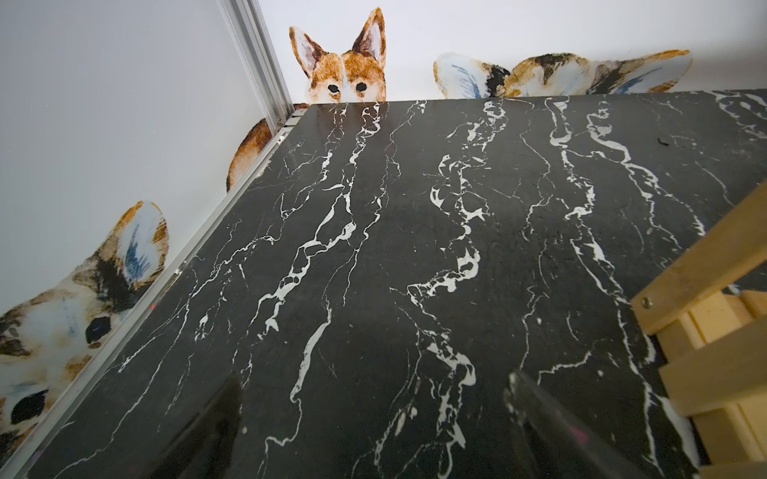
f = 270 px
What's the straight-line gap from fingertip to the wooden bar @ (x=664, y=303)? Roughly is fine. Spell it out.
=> Sixteen centimetres
